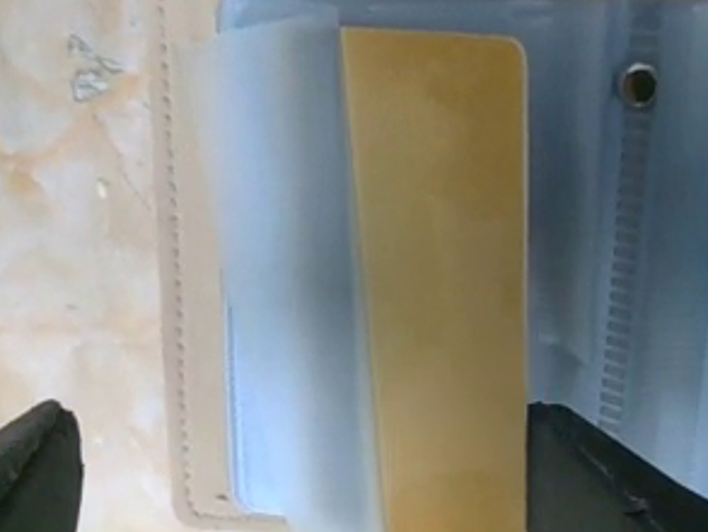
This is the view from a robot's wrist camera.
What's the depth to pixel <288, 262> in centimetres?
Around 16.4 centimetres.

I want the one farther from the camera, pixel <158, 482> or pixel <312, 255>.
Pixel <158, 482>.

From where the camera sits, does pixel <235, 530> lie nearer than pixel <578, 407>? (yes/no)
No.

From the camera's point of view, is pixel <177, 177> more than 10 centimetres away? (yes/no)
Yes.

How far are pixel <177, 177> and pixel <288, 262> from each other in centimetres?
Around 3.8 centimetres.

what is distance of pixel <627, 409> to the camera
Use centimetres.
Around 17.3 centimetres.

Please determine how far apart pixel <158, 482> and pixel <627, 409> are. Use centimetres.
Around 9.7 centimetres.

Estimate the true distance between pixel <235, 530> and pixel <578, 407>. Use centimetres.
Around 7.7 centimetres.

